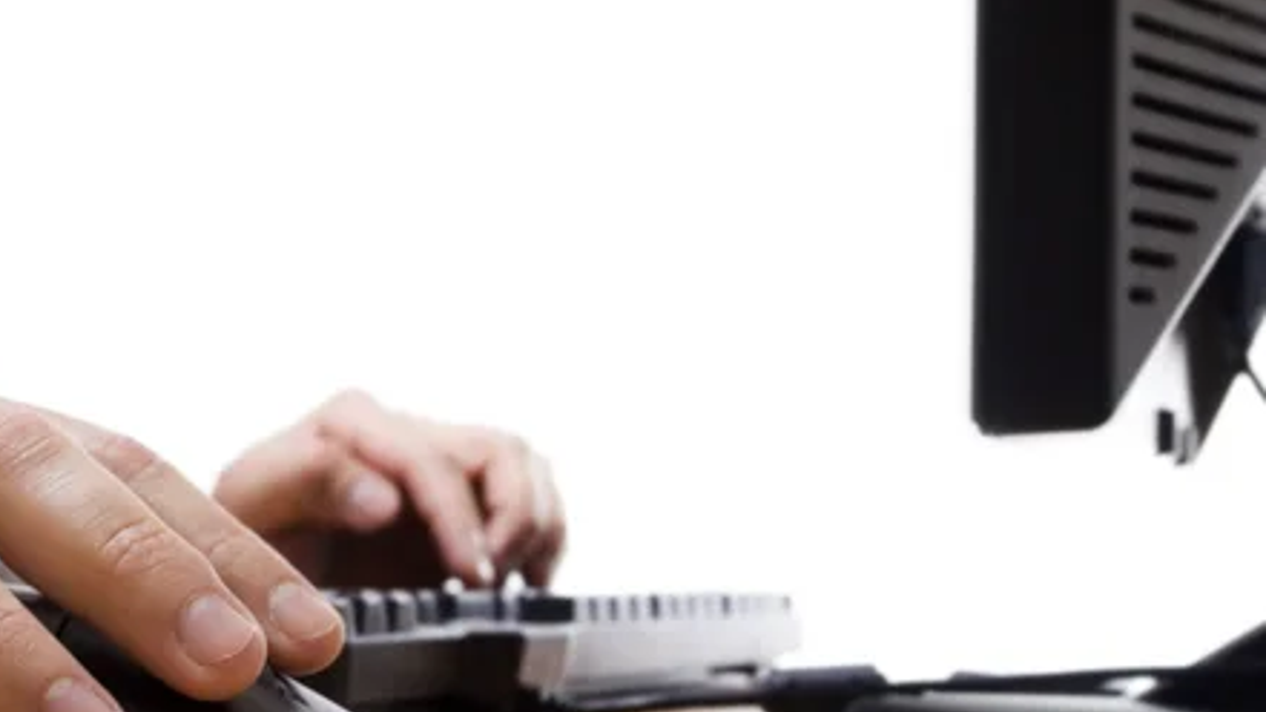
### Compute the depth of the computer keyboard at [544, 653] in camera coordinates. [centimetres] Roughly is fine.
About 75 cm.

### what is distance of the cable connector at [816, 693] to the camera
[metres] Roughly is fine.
It's about 0.72 m away.

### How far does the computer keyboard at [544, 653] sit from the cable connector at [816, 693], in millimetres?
Somewhere around 76 mm.

